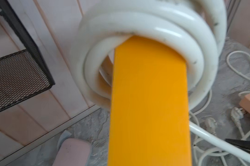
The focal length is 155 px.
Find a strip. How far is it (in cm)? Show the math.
Position in the image: (148, 114)
Endpoints: (110, 129), (188, 129)
Span in pixels = 188 - 110 = 78 px
Actual span ≈ 2.9 cm
Depth = focal length · actual span / span in pixels = 155 · 2.9 / 78 = 5.8 cm
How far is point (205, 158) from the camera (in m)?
0.40
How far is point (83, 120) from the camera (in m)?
0.46
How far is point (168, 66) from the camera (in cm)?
6.3
